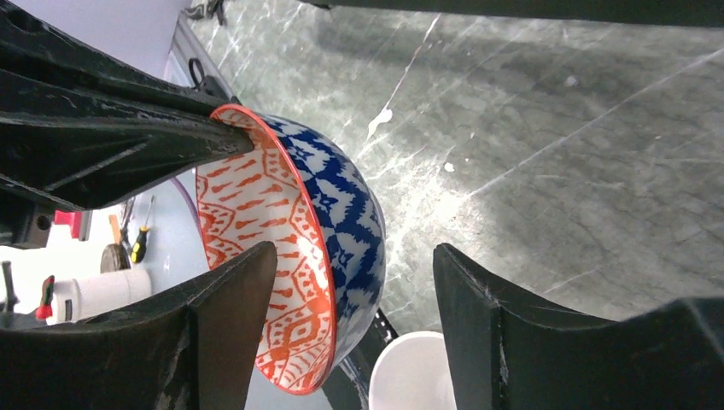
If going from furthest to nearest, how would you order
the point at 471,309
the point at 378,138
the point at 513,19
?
the point at 378,138, the point at 513,19, the point at 471,309

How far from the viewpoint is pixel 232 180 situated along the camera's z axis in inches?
7.16

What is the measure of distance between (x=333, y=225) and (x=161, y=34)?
0.73 m

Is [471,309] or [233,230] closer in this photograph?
[471,309]

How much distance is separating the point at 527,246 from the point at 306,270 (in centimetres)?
14.0

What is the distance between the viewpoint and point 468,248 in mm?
264

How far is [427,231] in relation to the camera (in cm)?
28.8

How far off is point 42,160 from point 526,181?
244 mm

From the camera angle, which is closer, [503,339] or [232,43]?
[503,339]

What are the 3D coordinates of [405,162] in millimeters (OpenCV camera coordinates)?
(30, -33, 304)

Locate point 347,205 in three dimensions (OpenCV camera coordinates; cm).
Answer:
(-0.7, 0.1, 11.8)

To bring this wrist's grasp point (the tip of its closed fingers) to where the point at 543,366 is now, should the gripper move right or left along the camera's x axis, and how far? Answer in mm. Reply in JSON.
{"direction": "right", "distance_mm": 32}

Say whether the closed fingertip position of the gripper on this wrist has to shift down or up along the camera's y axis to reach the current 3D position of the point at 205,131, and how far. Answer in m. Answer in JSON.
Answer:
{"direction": "up", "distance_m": 0.047}

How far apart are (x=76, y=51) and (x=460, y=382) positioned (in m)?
0.17

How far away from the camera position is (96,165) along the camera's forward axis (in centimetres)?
14.5

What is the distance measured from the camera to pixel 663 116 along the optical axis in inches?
7.36

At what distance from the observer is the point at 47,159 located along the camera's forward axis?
0.14 m

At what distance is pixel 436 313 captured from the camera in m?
0.28

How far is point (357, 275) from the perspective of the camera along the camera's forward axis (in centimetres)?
11.7

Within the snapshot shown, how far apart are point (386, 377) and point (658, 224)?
179mm

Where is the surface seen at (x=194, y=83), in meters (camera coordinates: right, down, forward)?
(-0.289, -0.198, 0.609)

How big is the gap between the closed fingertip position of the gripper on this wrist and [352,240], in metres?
0.03

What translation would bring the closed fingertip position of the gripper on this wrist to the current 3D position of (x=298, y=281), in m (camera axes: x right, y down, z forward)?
(-0.031, 0.022, 0.042)

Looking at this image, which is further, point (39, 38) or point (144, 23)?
point (144, 23)

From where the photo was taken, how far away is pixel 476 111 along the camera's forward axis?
0.26 meters

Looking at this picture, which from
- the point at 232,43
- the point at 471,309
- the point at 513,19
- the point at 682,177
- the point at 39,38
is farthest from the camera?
the point at 232,43

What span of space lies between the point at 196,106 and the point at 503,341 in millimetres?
139
